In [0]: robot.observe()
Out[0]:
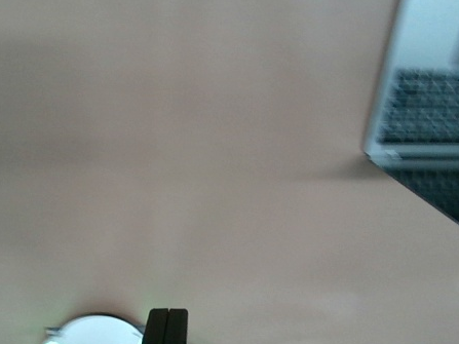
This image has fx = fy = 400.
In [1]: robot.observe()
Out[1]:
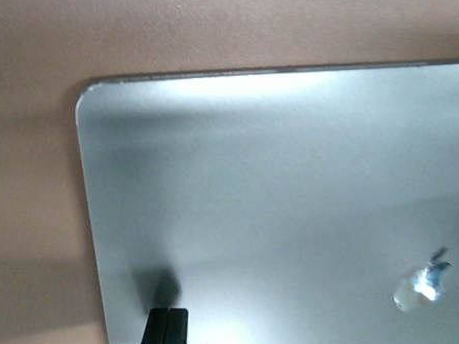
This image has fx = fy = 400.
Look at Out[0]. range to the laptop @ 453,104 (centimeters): 55.2
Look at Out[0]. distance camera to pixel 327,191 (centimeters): 59.2
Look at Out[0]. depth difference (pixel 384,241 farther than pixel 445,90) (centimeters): 11.4
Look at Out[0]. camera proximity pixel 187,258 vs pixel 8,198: pixel 8,198
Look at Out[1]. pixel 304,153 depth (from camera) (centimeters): 15.5
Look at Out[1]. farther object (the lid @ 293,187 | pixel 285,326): pixel 285,326
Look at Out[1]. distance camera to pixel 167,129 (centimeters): 13.2
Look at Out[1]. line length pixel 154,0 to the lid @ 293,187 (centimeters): 8.6
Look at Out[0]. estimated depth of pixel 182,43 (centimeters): 46.4
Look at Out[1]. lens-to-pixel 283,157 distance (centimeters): 15.2
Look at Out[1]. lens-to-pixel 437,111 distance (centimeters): 16.8
